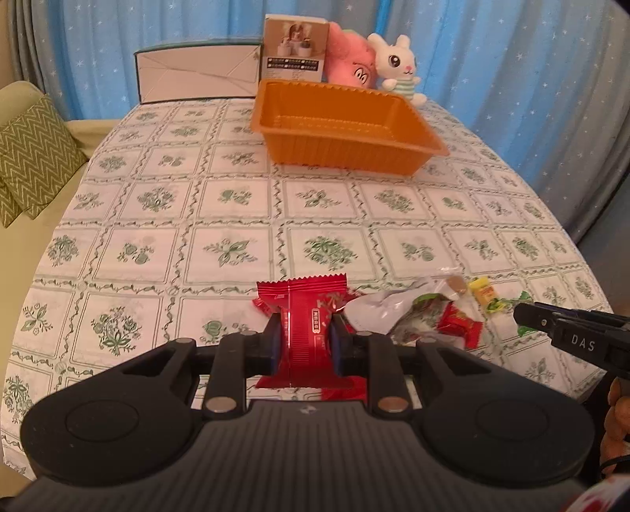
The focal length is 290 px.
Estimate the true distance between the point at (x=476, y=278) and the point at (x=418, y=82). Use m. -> Approx. 0.541m.
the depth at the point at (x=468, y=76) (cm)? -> Approx. 74.9cm.
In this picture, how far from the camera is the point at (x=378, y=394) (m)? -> Approx. 0.064m.
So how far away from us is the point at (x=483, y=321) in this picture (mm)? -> Approx. 262mm.
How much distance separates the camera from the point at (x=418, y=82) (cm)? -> Approx. 60.2cm.
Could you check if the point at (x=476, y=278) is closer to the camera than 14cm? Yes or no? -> No.
